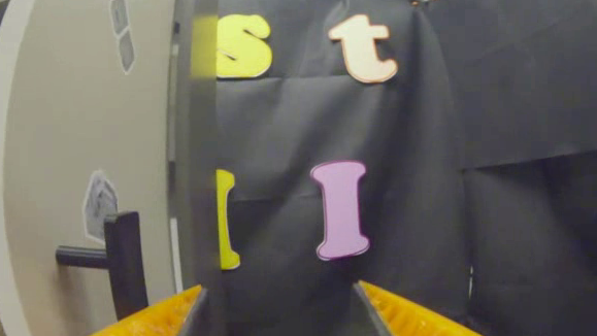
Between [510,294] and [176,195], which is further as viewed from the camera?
[510,294]

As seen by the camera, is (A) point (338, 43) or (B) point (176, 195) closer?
(B) point (176, 195)

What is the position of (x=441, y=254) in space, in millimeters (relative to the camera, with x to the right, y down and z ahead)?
(443, 299, 920)

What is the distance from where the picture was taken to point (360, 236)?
890 mm

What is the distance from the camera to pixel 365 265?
89.9 centimetres

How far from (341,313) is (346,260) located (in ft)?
0.63

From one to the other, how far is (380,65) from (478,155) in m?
0.43

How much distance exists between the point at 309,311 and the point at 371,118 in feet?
2.13

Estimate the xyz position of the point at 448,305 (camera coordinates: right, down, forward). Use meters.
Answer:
(0.493, 0.504, 0.912)

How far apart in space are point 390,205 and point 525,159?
0.42 metres

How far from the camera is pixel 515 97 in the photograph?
2.464 feet

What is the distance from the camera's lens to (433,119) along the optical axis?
95.4 centimetres

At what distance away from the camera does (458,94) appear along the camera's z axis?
3.089ft

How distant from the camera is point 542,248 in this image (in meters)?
0.69

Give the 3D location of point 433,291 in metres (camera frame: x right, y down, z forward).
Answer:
(0.430, 0.436, 0.913)

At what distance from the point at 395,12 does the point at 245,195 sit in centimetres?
87.0

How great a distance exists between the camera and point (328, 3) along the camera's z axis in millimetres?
1009

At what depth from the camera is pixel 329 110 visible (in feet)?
2.98

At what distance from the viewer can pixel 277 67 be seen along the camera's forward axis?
91.9 centimetres

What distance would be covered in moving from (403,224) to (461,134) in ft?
1.18

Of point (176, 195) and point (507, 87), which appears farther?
point (507, 87)
